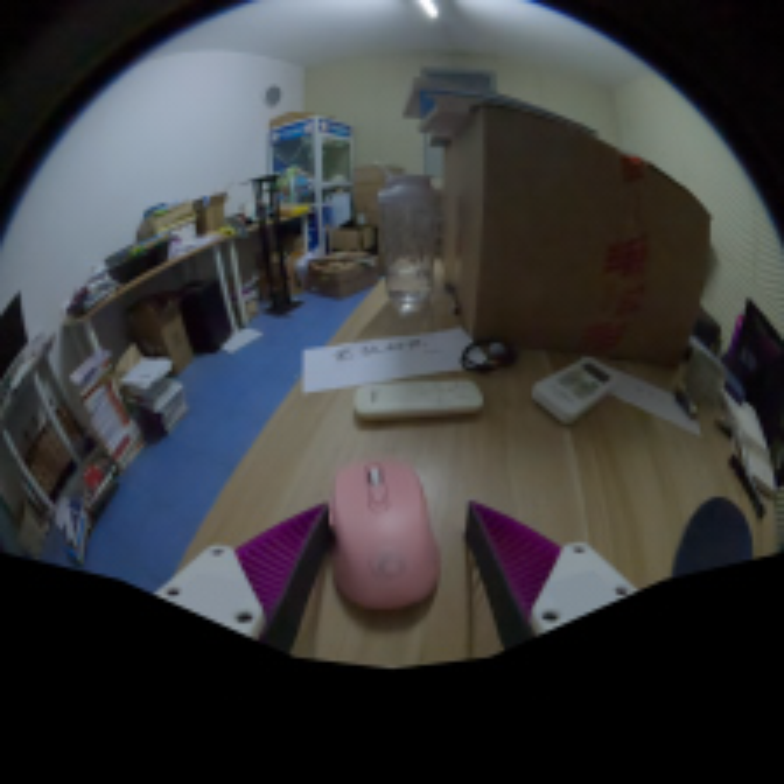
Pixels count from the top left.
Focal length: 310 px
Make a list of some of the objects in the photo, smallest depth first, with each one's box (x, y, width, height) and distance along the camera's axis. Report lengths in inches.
- dark mouse pad: [234, 504, 98, 147]; 3.9 in
- pink computer mouse: [329, 458, 112, 151]; 5.5 in
- white calculator: [532, 357, 80, 67]; 11.1 in
- large cardboard box: [444, 105, 266, 259]; 11.2 in
- white remote control: [354, 382, 129, 38]; 11.3 in
- white paper sign: [304, 329, 168, 63]; 14.5 in
- clear plastic bottle: [378, 175, 63, 140]; 14.7 in
- large cardboard box: [136, 203, 60, 39]; 55.9 in
- large cardboard box: [126, 294, 66, 77]; 56.5 in
- large cardboard box: [192, 192, 36, 42]; 66.8 in
- large cardboard box: [308, 252, 70, 46]; 94.0 in
- large cardboard box: [354, 164, 52, 64]; 101.6 in
- large cardboard box: [329, 224, 45, 28]; 110.9 in

